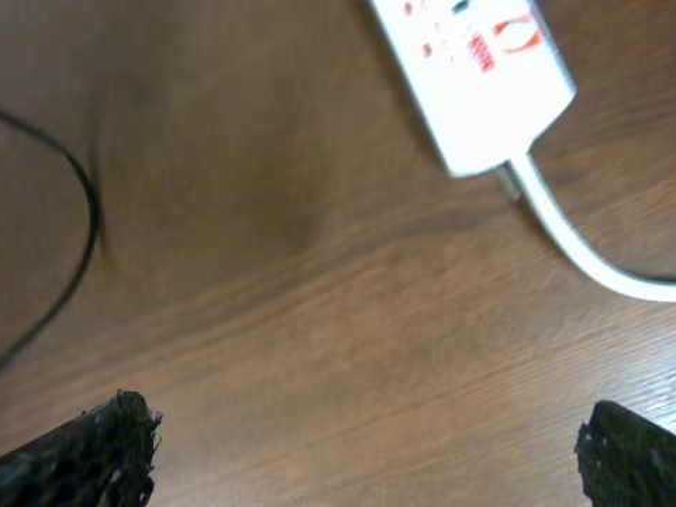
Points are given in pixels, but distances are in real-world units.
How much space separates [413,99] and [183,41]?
14.3cm

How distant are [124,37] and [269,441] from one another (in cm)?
25.6

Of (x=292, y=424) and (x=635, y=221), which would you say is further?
(x=292, y=424)

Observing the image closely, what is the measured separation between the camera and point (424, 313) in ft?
0.780

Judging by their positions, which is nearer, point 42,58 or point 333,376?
point 333,376

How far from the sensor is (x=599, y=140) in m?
0.218

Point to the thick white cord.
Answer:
[628, 285]

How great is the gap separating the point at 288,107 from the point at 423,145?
79 millimetres

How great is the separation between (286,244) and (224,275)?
0.041 m

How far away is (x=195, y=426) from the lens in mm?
269

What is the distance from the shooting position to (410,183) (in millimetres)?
241

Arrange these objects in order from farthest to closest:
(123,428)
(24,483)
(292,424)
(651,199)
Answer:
(292,424) > (651,199) > (123,428) > (24,483)

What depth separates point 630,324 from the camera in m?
0.213

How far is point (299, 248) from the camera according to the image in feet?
0.838

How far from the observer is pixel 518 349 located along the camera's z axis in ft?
0.742

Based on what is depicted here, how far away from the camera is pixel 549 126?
22.4cm

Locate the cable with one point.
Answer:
[93, 214]

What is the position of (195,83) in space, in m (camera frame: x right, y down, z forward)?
(-0.083, -0.100, 0.274)

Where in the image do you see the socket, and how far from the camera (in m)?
(480,64), 0.207 m

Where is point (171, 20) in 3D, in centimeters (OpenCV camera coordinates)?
(-9.9, -13.9, 27.9)
